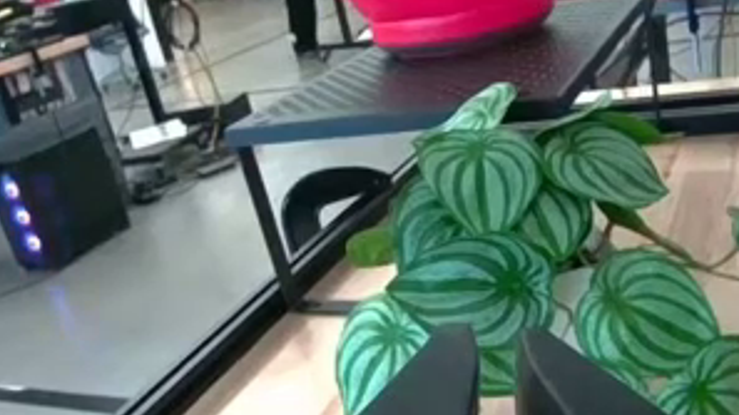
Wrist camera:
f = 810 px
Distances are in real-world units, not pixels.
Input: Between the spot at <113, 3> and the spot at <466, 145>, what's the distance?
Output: 170.4 inches
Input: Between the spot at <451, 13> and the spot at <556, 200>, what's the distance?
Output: 9.8 inches
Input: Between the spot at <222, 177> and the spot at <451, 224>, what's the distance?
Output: 165.9 inches
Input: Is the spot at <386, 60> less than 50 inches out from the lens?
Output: yes
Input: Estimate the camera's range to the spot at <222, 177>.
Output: 177.1 inches
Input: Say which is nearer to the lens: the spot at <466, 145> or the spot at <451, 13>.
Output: the spot at <466, 145>
